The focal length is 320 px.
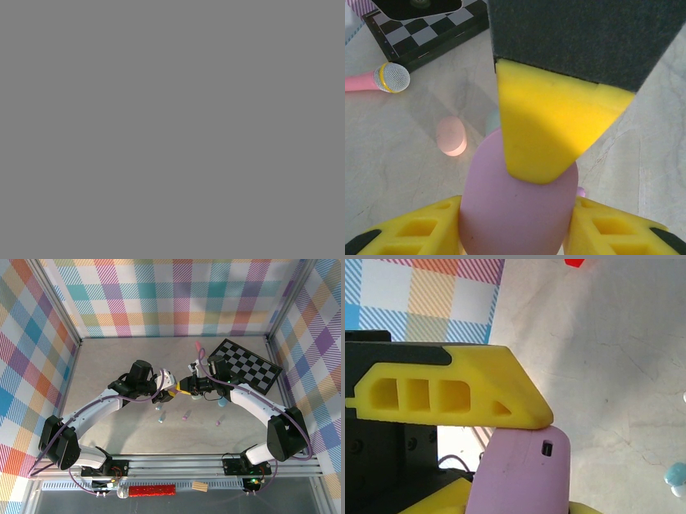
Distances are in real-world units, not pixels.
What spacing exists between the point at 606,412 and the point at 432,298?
0.459m

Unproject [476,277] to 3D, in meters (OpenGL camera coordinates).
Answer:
(-0.081, 0.227, -0.679)

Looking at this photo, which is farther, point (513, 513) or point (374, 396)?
point (374, 396)

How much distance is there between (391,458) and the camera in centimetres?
14.7

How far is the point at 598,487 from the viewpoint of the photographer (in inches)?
13.82

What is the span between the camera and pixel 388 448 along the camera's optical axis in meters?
0.145

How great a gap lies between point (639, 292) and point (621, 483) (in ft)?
0.626

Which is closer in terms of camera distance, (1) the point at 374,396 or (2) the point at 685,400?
(1) the point at 374,396

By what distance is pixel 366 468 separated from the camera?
13.6cm

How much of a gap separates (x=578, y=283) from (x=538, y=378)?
5.71 inches

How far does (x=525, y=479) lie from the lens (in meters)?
0.079

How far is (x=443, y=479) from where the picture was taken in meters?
0.156

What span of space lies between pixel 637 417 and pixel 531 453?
251 millimetres

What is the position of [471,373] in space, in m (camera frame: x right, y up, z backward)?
(-0.013, 0.004, -0.098)

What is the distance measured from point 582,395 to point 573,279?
0.502 feet

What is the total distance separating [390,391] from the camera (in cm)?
10.7

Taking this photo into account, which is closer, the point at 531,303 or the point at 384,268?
the point at 531,303

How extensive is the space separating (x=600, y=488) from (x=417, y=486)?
254 mm

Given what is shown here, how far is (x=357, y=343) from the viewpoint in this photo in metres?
0.102

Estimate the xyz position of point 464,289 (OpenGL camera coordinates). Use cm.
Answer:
(-10.5, 20.2, -67.8)

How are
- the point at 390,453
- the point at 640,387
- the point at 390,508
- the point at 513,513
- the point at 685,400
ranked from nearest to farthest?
the point at 513,513 < the point at 390,508 < the point at 390,453 < the point at 685,400 < the point at 640,387

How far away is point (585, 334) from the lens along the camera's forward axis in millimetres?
393

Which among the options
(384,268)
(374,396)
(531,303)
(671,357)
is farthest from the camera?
(384,268)
